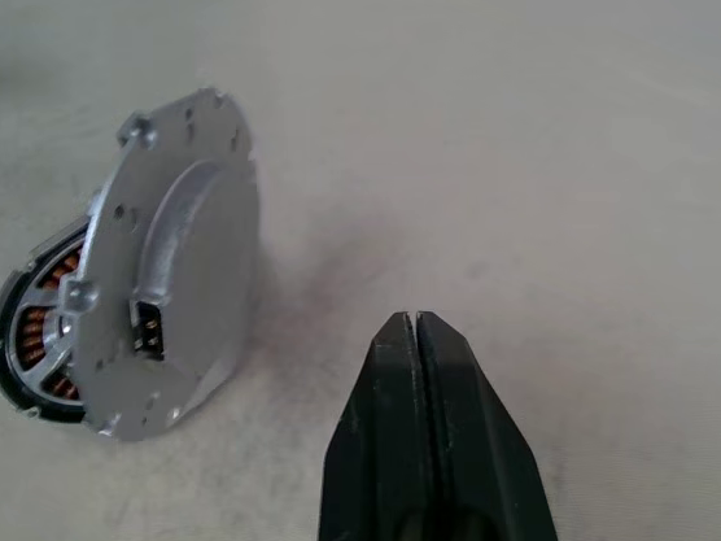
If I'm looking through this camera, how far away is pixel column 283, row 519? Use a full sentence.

Looking through the camera, pixel column 283, row 519 is about 18.4 centimeters away.

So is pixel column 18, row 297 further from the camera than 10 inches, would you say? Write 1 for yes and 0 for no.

0

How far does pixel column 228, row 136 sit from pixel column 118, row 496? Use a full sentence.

The vector from pixel column 118, row 496 to pixel column 228, row 136 has a length of 13.9 centimeters.

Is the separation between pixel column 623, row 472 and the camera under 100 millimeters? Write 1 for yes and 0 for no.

0

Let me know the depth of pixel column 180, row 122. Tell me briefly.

Pixel column 180, row 122 sits 13.6 centimeters from the camera.

